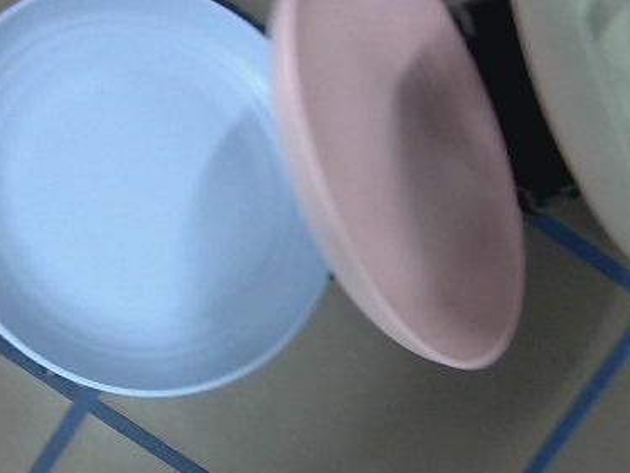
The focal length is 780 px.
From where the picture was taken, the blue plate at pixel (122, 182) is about 42.5 cm away.
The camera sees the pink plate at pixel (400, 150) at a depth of 38.4 cm.
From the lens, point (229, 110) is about 42.4 cm away.
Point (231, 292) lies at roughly 42.7 cm from the camera.
